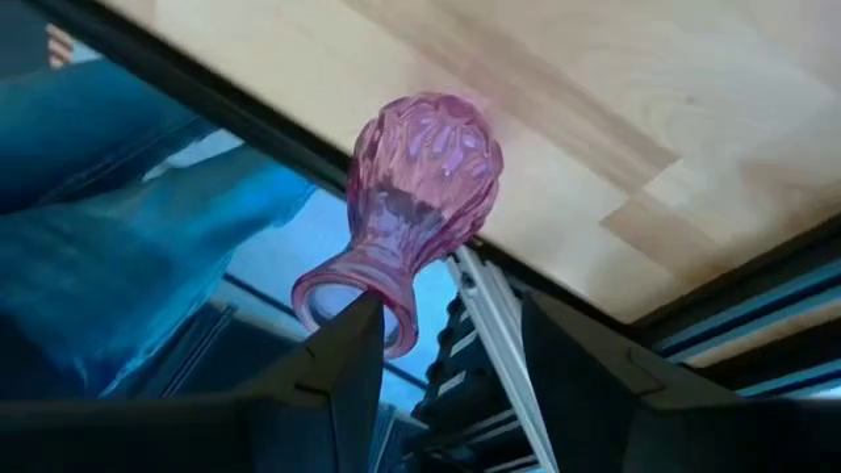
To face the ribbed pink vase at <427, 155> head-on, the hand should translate 0.8 cm to the left and 3.1 cm up.
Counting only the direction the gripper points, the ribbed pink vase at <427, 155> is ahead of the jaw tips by 4.2 cm.
